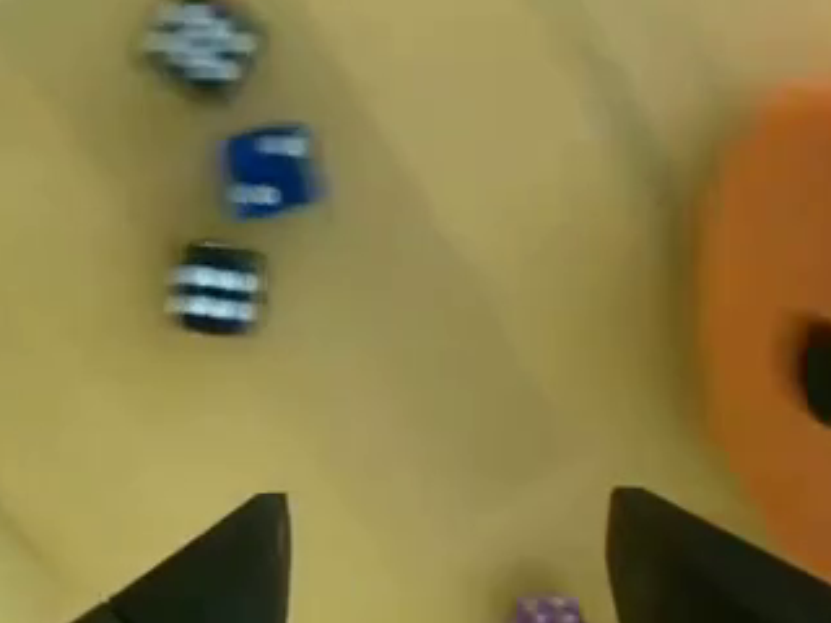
Would the small blue die at (x=273, y=188) go between two walls 3.4 centimeters apart? Reply YES or NO.
YES
I want to know how far the small black die at (x=203, y=37) is from the camera. Reply in plain English.
The camera sees the small black die at (x=203, y=37) at a depth of 12.5 centimeters.
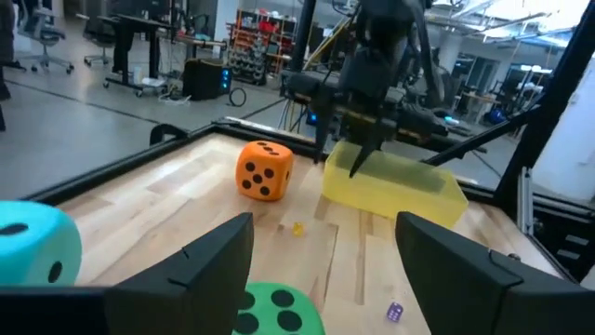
Would the orange die at (x=265, y=161) go between two walls 19 centimeters apart? Reply YES or NO.
YES
I want to know how far the yellow tray is from the camera. Reply in plain English.
The camera sees the yellow tray at a depth of 51.9 centimeters.
